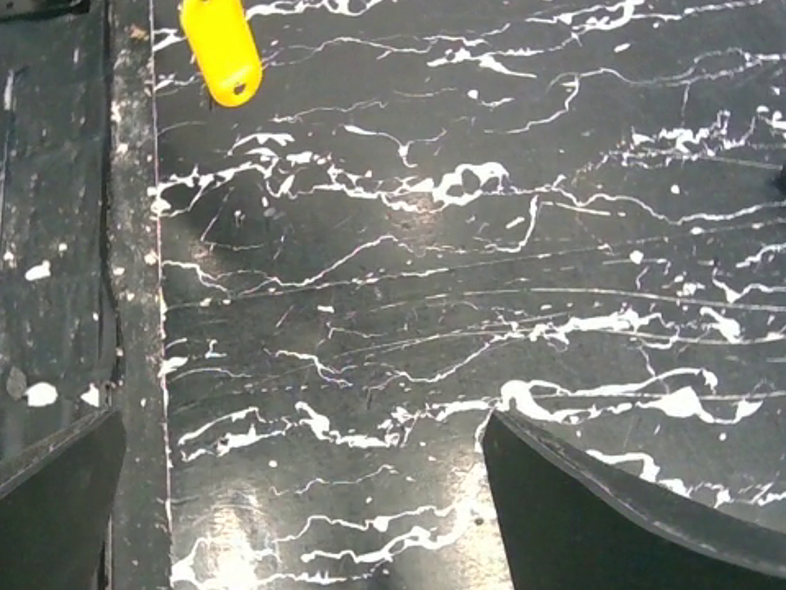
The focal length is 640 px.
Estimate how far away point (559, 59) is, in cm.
38.8
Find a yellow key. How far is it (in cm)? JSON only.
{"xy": [215, 25], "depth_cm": 22.1}
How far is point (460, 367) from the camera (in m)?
0.326
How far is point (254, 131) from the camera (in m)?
0.392
